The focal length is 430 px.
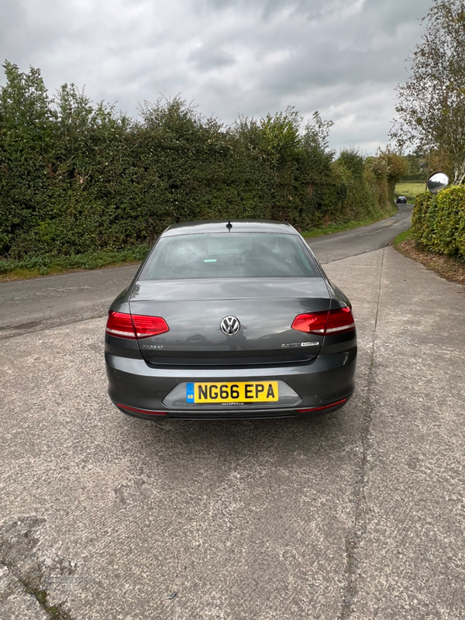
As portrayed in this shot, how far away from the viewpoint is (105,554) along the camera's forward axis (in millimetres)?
2008

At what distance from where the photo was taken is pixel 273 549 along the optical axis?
2.03 meters

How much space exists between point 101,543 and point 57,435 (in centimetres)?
121

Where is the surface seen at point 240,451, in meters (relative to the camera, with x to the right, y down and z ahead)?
(0.05, 0.95, 2.87)

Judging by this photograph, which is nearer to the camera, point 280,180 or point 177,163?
point 177,163

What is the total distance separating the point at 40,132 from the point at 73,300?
5.15m

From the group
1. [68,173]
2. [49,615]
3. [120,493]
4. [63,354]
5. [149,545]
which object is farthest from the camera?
[68,173]

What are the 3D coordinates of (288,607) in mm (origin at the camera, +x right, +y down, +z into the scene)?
(226, 1198, 1724)

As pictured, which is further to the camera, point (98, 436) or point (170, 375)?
point (98, 436)

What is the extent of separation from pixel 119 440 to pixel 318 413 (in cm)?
141

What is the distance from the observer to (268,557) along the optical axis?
1979 mm

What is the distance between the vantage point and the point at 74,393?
3.79m

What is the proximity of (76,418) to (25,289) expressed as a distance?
244 inches

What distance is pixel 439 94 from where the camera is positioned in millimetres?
16547

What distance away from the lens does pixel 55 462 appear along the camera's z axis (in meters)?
2.75

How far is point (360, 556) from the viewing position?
6.51 ft

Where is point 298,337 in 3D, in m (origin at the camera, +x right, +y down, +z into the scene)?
(0.39, 0.16, 2.54)

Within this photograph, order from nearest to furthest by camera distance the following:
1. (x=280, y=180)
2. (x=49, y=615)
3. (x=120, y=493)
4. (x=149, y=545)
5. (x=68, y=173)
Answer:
1. (x=49, y=615)
2. (x=149, y=545)
3. (x=120, y=493)
4. (x=68, y=173)
5. (x=280, y=180)

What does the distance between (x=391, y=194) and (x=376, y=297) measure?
49861 millimetres

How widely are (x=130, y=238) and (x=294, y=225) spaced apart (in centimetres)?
1139

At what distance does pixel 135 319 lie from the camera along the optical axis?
2.58 meters

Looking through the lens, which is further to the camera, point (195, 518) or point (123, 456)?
point (123, 456)

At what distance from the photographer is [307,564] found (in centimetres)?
194
